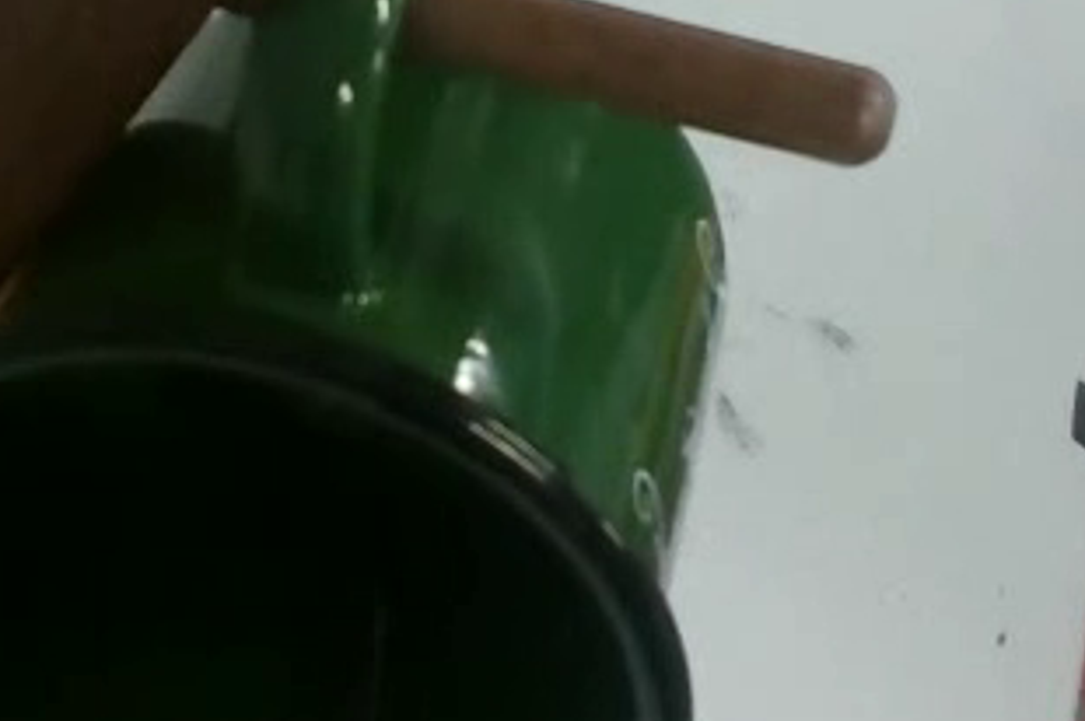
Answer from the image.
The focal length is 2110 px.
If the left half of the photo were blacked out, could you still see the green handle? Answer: no
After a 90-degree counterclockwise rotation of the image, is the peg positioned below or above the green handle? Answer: above
